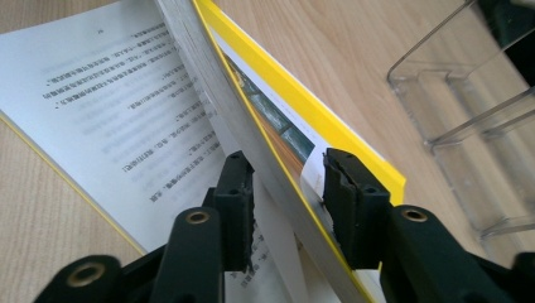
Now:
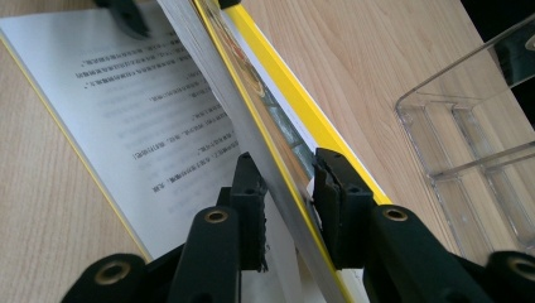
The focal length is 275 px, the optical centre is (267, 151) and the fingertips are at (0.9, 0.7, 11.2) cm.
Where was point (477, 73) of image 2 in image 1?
[465, 36]
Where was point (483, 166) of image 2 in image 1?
[484, 132]
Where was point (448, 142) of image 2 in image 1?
[445, 110]
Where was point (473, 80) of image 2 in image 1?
[463, 43]
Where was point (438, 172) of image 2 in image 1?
[436, 137]
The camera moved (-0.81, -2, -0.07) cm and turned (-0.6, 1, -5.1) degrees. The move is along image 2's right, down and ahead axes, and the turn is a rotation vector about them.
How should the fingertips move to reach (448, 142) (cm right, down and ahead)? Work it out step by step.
Match in image 1: (445, 110)
Lens distortion: small
With the camera's turn undone = (445, 110) rotated by (0.6, -1, 5.1) degrees = (442, 123)
Disparity in y = 123 - 142 = -19 px
Pixels from centre = 123 - 151 = -28 px
Depth = (focal length × move down - pixels from centre × move ahead) / disparity = (275 × (-2) - (-28) × (-0.07)) / (-19) = (-550 - 1.96) / (-19) = -551.96 / (-19) = 29.1 cm
Right of the camera ≈ 19.4 cm
Down from the camera ≈ -1.0 cm
From the fingertips = (right, down, depth) - fingertips = (19.4, -1.0, 29.1) - (0.9, 0.7, 11.2) = (18.5, -1.7, 17.9) cm
Between the fingers? no
